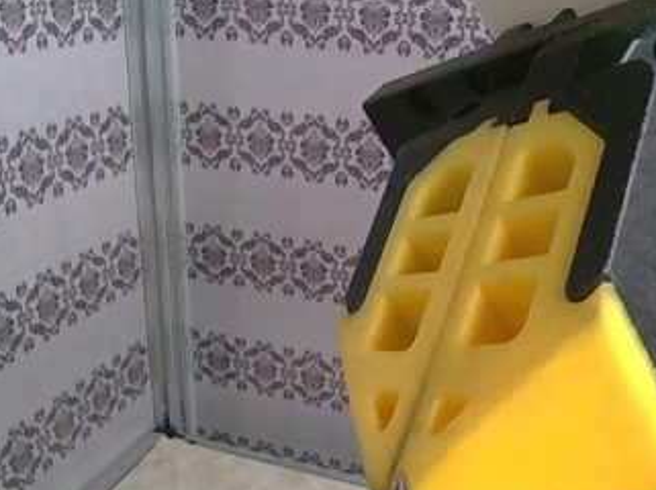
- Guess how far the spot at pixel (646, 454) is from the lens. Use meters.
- ~0.10 m
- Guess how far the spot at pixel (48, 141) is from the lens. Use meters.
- ~0.76 m
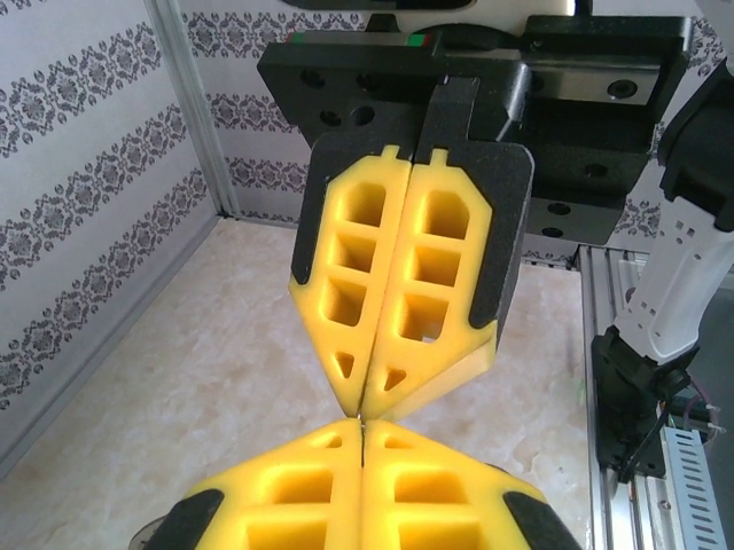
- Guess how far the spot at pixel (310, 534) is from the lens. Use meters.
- ~0.06 m
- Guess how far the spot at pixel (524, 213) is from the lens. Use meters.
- ~0.10 m
